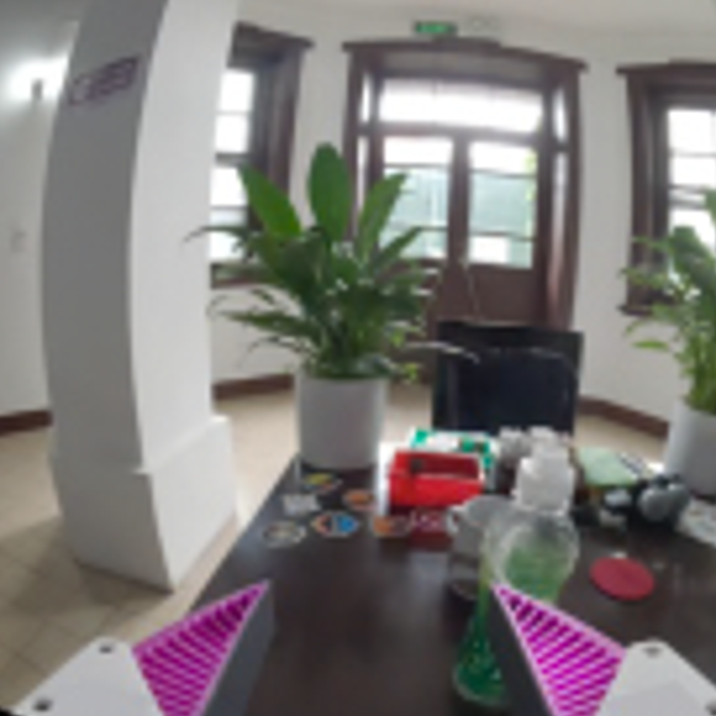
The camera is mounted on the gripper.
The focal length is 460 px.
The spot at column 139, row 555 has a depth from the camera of 1.33 m.
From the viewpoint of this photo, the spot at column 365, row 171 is 3.64 m away.
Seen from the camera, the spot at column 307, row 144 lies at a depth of 3.44 m.
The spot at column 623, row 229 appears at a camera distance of 3.06 m.
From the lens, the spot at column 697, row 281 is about 0.60 m away.
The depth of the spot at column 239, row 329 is 3.72 m.
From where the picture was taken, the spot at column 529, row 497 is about 0.28 m away.
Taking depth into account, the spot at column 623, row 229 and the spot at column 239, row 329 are 3.20 m apart.
